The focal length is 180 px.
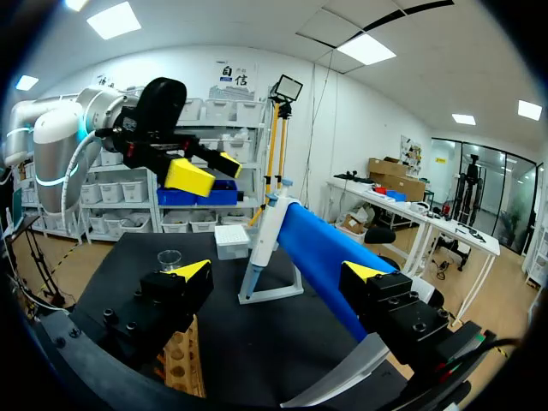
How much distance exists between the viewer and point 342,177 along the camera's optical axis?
7.493 ft

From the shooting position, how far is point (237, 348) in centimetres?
25.2

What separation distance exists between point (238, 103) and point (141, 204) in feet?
4.80

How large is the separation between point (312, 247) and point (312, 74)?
291.2 cm

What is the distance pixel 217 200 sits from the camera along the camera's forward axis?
1724mm

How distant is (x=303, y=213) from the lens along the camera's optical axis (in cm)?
24.4

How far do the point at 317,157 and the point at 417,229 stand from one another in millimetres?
2508

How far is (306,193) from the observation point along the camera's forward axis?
2.72 m

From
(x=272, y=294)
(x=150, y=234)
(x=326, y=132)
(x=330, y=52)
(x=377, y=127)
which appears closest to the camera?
(x=272, y=294)

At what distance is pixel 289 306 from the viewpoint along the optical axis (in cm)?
37.9

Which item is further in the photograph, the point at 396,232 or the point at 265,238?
the point at 396,232

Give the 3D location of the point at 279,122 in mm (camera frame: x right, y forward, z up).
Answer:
(23, 2279, 1041)

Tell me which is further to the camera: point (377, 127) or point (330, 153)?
point (377, 127)

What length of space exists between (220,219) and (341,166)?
2.07m

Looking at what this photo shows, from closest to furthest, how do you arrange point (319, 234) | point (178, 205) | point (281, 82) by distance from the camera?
point (319, 234), point (281, 82), point (178, 205)

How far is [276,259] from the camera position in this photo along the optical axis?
568 mm

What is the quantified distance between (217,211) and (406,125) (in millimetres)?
4431

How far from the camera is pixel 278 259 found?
56.9 centimetres

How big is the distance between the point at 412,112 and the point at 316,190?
3540 millimetres

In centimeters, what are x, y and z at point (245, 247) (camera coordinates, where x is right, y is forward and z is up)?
(-10.5, 56.1, -15.3)

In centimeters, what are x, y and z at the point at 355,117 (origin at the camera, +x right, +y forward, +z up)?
(136.3, 271.7, 144.4)

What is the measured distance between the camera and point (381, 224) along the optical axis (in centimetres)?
286.8

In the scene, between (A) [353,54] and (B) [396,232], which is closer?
(A) [353,54]
